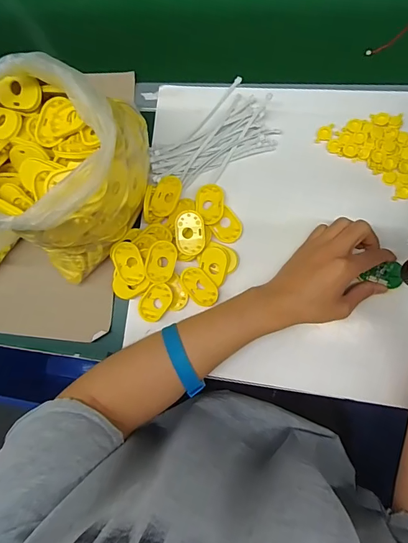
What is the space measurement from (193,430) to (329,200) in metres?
0.333

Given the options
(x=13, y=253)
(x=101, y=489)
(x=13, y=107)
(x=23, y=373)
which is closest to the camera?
(x=101, y=489)

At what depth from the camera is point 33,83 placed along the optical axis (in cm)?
38.9

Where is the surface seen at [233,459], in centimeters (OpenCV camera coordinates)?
(3.3, 21.3, 42.1)

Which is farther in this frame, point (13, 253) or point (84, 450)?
point (13, 253)

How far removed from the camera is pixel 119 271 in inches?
18.83

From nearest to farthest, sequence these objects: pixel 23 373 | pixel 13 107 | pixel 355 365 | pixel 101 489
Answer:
pixel 101 489 < pixel 13 107 < pixel 355 365 < pixel 23 373

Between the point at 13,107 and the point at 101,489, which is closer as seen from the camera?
the point at 101,489

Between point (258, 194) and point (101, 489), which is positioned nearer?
point (101, 489)

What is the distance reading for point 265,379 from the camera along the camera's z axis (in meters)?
0.463

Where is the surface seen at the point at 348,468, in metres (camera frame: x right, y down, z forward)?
(0.202, 0.276, 0.519)

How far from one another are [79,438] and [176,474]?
100mm

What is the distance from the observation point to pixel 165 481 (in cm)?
33.5

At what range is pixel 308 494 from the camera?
0.365 meters

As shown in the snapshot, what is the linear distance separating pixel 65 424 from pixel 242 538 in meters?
0.193

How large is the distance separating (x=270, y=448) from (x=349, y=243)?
281 millimetres

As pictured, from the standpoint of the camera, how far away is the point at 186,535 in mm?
285

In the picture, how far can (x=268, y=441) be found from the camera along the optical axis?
49.4 centimetres

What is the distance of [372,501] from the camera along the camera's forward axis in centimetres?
53.2

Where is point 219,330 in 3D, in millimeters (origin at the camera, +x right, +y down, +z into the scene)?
(18, 66, 418)

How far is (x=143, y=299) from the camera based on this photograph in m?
0.484

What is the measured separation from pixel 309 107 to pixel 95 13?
0.858 meters

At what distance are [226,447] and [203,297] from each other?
0.591 ft
